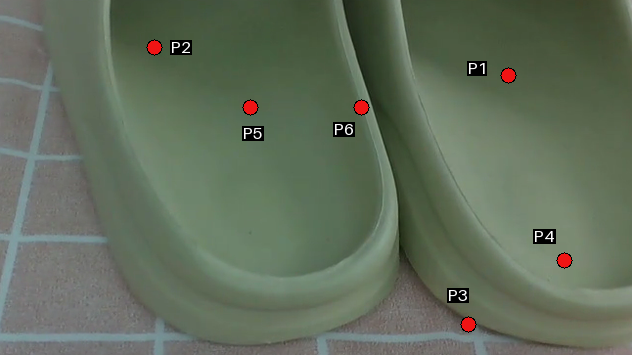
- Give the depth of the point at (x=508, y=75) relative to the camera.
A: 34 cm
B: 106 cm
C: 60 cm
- A
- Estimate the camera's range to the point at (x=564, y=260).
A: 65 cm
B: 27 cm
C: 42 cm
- B
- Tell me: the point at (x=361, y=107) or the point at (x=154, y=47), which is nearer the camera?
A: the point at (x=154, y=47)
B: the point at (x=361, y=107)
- B
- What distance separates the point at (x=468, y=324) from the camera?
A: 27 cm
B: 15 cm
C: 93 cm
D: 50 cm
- A
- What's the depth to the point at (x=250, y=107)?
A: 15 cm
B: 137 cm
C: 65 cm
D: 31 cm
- D
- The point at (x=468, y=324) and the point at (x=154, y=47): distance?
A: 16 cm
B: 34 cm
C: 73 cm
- A
